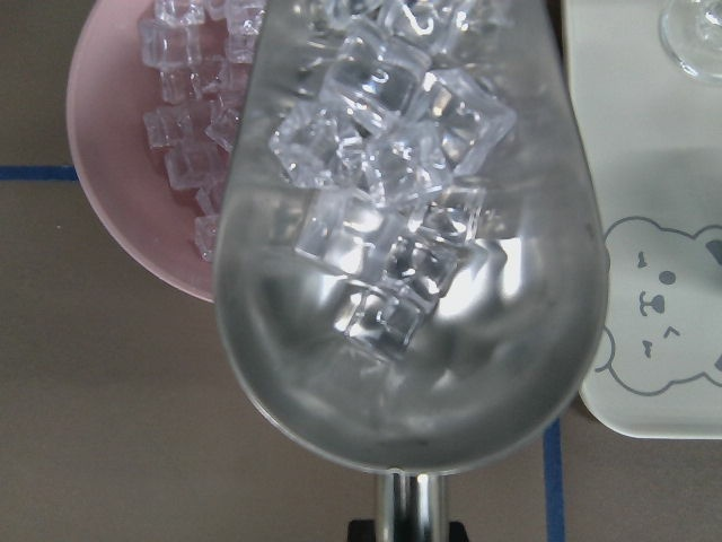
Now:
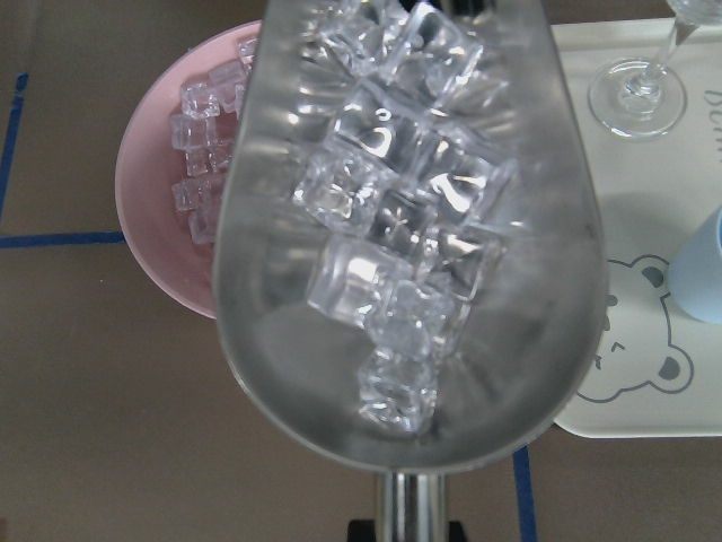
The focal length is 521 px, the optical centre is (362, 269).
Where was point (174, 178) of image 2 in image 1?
[145, 105]
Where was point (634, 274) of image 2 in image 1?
[697, 248]
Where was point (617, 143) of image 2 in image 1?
[689, 86]
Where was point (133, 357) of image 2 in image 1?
[100, 321]
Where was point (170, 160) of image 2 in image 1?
[140, 81]
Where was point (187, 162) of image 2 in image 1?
[163, 83]
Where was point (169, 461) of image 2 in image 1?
[145, 444]
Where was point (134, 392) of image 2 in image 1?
[102, 362]
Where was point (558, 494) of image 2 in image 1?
[592, 495]
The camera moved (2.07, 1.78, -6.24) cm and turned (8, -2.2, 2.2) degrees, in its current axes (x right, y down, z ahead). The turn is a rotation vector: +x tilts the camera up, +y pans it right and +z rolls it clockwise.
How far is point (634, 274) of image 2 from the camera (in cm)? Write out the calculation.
Match in image 1: (697, 248)
Lens distortion: small
Corrected for the turn = (697, 248) rotated by (-8, 2.2, -2.2) degrees = (727, 308)
Shift in x = 727 - 634 = 93 px
Pixels from centre = 727 - 362 = 365 px
Depth = (focal length * move right - pixels from centre * move ahead) / shift = (521 * 2.07 - 365 * (-6.24)) / 93 = (1078.47 - (-2277.6)) / 93 = 3356.07 / 93 = 36.1 cm
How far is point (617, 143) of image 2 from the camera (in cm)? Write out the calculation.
Match in image 1: (689, 86)
Lens distortion: small
Corrected for the turn = (689, 86) rotated by (-8, 2.2, -2.2) degrees = (698, 149)
Shift in x = 698 - 617 = 81 px
Pixels from centre = 698 - 362 = 336 px
Depth = (focal length * move right - pixels from centre * move ahead) / shift = (521 * 2.07 - 336 * (-6.24)) / 81 = (1078.47 - (-2096.64)) / 81 = 3175.11 / 81 = 39.2 cm
